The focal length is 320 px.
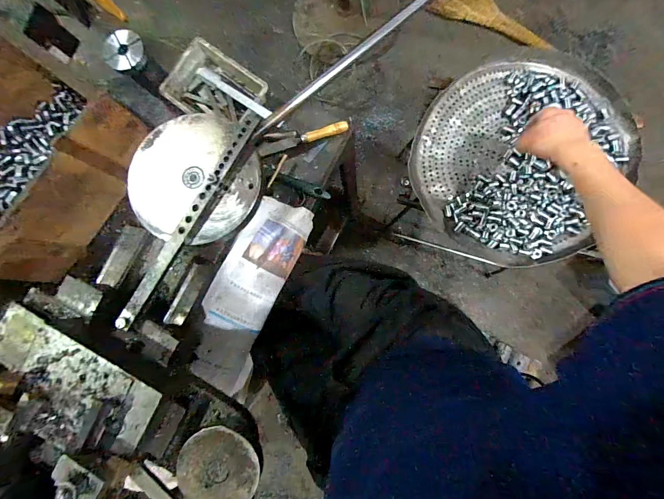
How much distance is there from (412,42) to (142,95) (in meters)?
1.248

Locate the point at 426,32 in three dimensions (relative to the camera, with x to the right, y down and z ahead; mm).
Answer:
(406, -933, 1368)

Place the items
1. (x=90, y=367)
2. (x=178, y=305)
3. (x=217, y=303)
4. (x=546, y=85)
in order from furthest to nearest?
(x=546, y=85)
(x=217, y=303)
(x=178, y=305)
(x=90, y=367)

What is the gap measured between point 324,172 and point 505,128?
0.357m

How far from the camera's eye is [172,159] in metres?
0.455

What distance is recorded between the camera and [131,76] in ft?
1.804

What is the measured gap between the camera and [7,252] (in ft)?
1.567

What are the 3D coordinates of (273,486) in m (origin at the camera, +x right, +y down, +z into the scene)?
(-0.102, 0.413, 0.554)

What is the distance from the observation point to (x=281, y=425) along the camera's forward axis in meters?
0.596

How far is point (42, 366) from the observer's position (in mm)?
376

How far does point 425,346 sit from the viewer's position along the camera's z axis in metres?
0.524

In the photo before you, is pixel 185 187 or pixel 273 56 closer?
pixel 185 187

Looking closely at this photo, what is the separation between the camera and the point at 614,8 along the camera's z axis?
1.403 meters

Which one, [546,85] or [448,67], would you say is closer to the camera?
[546,85]

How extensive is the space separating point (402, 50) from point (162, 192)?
1.372 m

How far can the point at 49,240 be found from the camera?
0.532 m

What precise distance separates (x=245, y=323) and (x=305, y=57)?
134.3 cm

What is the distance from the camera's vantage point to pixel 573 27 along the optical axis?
4.395ft

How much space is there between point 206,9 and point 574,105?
1.432 meters

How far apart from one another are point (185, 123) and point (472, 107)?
20.28 inches

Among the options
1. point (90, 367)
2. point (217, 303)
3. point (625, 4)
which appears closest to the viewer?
point (90, 367)

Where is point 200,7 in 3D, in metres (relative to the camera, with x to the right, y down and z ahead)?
(-0.546, -1.003, 1.317)

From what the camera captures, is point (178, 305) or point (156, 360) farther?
point (178, 305)
